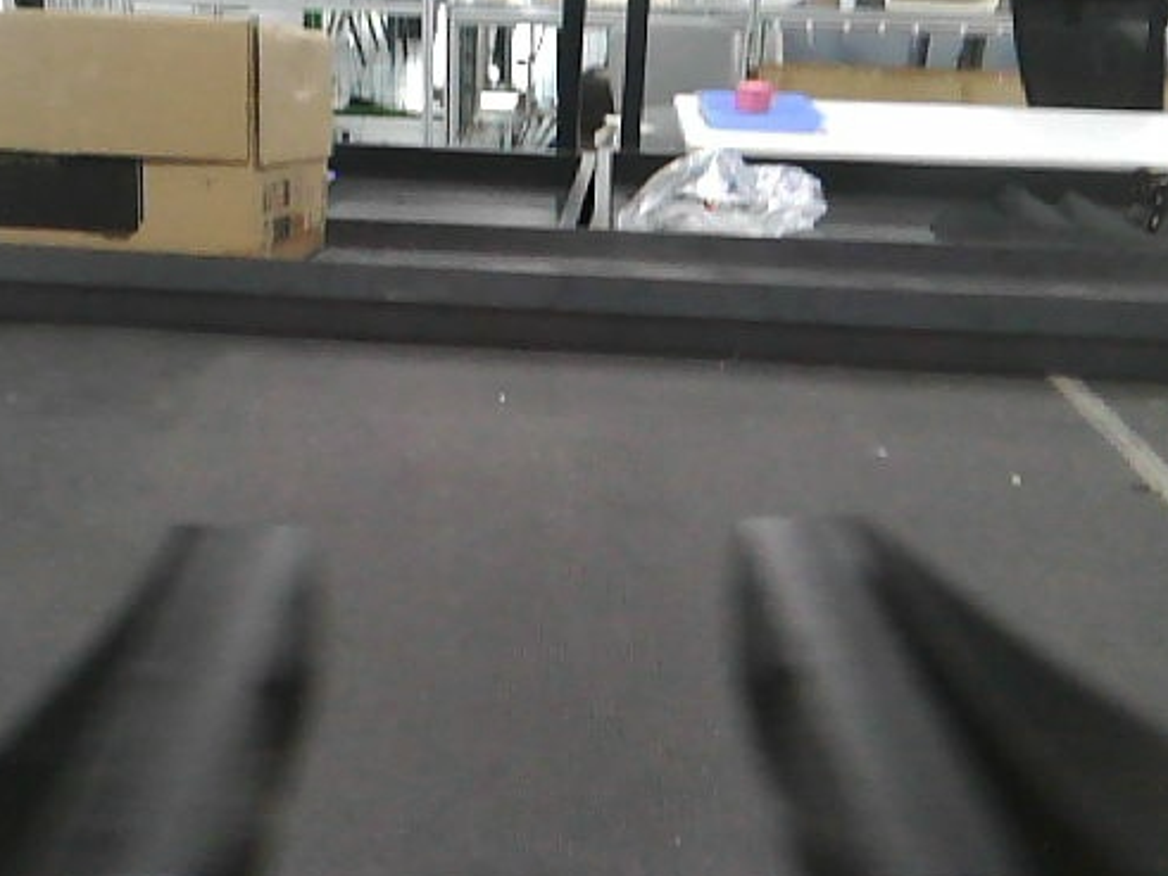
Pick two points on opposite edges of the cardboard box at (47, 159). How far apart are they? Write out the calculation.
Physical span ≈ 22.0 cm
Edge pixels: (45, 242), (53, 12)
Span in the image = √((53 − 45)² + (242 − 12)²) = 230 px
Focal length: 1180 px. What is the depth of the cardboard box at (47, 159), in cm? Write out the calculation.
Depth = focal length × physical span ÷ span in the image = 1180 × 22.0 ÷ 230 = 112.9 cm
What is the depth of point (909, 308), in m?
1.043
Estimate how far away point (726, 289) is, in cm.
105.2
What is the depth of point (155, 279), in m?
1.096
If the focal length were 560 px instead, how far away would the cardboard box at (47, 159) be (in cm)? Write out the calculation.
Depth = focal length × physical span ÷ span in the image = 560 × 22.0 ÷ 230 = 53.6 cm
